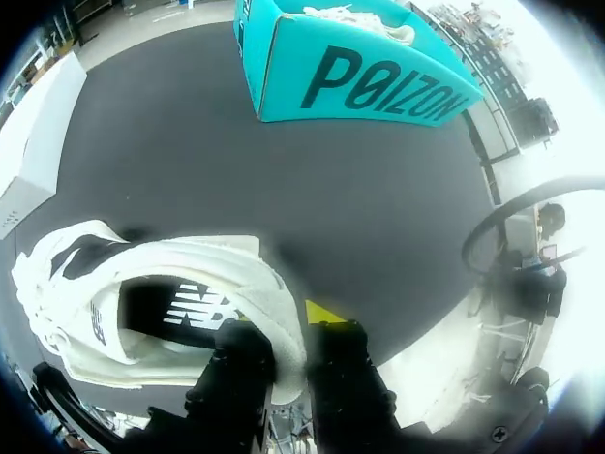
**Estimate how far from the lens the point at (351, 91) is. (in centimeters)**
~20.6 cm.

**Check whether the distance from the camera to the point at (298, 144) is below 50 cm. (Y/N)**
Y.

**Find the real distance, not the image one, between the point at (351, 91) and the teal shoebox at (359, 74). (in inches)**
~1.3 in.

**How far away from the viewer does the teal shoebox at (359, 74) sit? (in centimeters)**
~17.4 cm.

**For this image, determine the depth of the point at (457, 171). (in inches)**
~14.1 in.

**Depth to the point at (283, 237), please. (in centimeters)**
~23.2 cm.

